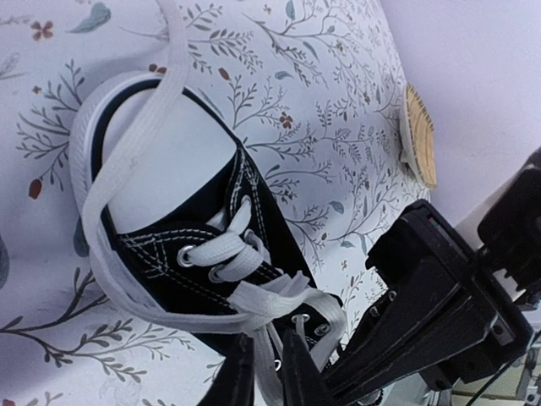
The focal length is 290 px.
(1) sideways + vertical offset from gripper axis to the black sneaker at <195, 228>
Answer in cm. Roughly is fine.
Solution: 3 centimeters left, 3 centimeters up
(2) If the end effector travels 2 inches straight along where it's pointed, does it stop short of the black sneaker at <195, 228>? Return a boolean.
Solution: false
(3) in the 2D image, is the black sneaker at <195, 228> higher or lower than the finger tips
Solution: higher
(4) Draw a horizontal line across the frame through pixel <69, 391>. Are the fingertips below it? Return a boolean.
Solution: false
